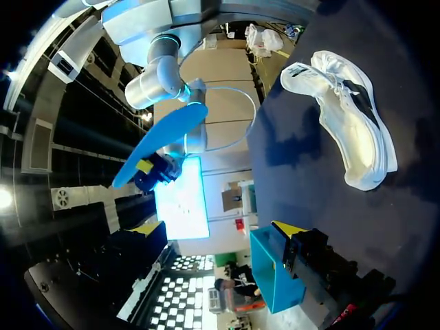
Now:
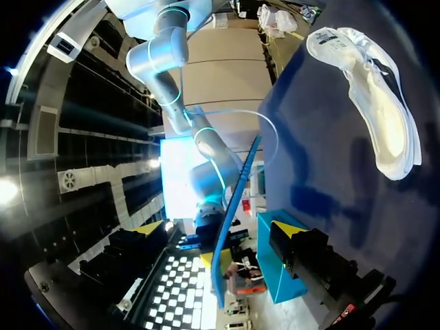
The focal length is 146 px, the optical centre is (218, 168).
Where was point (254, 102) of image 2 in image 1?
[244, 122]
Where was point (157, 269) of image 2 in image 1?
[154, 289]
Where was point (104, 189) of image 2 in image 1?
[97, 209]
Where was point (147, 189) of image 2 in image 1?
[140, 210]
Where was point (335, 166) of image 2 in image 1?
[318, 180]
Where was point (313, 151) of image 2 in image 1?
[297, 169]
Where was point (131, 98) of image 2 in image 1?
[124, 119]
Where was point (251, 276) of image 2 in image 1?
[249, 293]
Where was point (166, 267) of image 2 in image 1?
[163, 288]
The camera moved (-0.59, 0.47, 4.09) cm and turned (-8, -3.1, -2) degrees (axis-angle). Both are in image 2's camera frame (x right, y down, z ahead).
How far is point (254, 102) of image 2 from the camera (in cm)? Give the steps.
Match in image 1: (244, 122)
Lens distortion: too large to triangulate
Depth ≈ 205.2 cm
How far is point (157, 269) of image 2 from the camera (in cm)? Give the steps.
Match in image 1: (154, 289)
Lens distortion: too large to triangulate
Depth ≈ 575.2 cm
